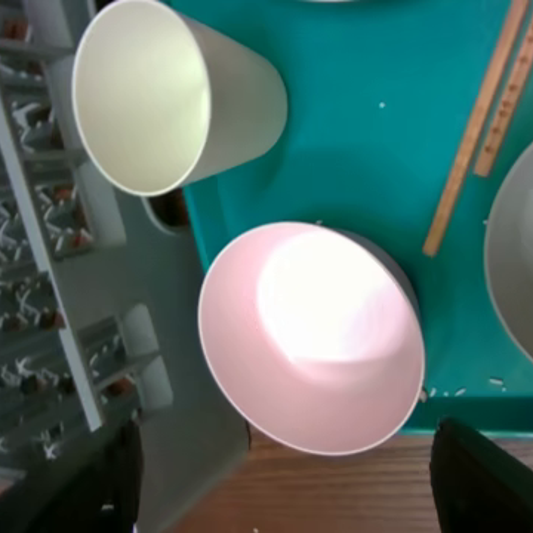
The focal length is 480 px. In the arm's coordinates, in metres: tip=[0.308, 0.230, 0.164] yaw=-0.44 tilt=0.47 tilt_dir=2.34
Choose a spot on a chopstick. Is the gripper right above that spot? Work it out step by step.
Chopstick: at (468, 145)
Spot straight below the gripper: (429, 253)
Gap right in the image: about 0.014 m
Gap up in the image: about 0.053 m
Image right, in the arm's axes = (cos(yaw), sin(yaw)) = (cos(-0.44), sin(-0.44)) = (0.905, -0.426)
Image up, in the arm's axes = (-sin(yaw), cos(yaw)) = (0.426, 0.905)
Move = gap right * image right + gap up * image up = 0.014 * (0.905, -0.426) + 0.053 * (0.426, 0.905) = (0.035, 0.042) m
Target = tip + move = (0.308, 0.230) + (0.035, 0.042) = (0.343, 0.272) m
Length of the move = sqrt(0.035^2 + 0.042^2) = 0.055 m
Lined up (within 0.02 m)? 0.055 >= 0.02, so no
